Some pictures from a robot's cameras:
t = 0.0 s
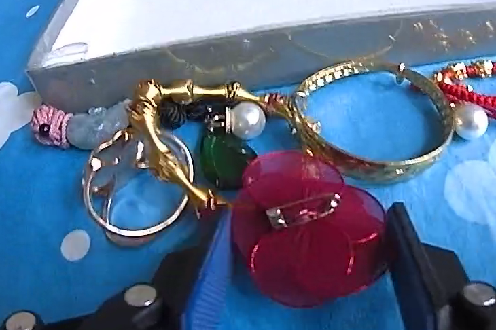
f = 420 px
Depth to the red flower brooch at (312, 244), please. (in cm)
Roughly 10.4 centimeters.
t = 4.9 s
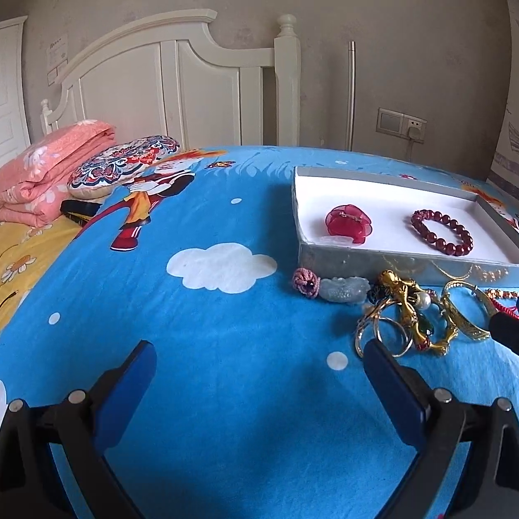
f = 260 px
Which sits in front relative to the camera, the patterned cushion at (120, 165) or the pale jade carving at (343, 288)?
The pale jade carving.
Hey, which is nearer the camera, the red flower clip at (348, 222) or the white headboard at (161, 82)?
The red flower clip.
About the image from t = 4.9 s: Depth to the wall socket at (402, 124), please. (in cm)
Roughly 63.5 centimeters.
